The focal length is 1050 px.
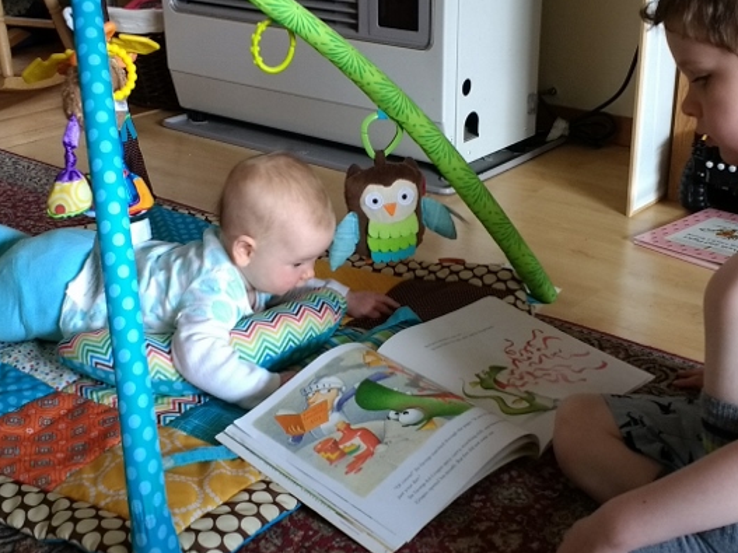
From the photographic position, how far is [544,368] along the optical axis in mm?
1272

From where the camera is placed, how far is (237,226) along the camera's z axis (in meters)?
1.23

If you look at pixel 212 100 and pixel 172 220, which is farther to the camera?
pixel 212 100

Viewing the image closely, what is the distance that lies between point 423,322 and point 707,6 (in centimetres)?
64

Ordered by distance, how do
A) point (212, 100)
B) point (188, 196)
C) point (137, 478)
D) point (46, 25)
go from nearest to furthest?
point (137, 478), point (188, 196), point (212, 100), point (46, 25)

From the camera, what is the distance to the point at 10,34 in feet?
10.4

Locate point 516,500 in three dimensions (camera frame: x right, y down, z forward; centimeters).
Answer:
(15, 23, 107)

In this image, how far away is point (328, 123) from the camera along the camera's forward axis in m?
2.22

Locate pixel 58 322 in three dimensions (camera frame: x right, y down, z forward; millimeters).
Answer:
(-386, 58, 1308)

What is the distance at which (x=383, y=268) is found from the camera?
1581 mm

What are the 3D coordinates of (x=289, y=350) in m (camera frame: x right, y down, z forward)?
(-0.10, 0.09, 1.28)

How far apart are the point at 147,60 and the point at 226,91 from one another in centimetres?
38

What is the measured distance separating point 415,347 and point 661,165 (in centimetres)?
88

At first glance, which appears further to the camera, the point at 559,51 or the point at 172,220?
the point at 559,51

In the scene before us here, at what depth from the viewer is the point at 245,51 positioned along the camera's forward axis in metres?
2.27

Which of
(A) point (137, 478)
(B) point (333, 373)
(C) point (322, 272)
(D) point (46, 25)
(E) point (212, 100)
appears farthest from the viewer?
(D) point (46, 25)

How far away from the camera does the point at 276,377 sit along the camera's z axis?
1202mm

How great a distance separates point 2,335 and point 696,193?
4.01ft

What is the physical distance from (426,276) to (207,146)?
959mm

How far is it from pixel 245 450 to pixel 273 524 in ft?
0.31

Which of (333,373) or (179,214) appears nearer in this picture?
(333,373)

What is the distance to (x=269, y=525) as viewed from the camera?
1025 millimetres

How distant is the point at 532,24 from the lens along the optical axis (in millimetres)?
2139
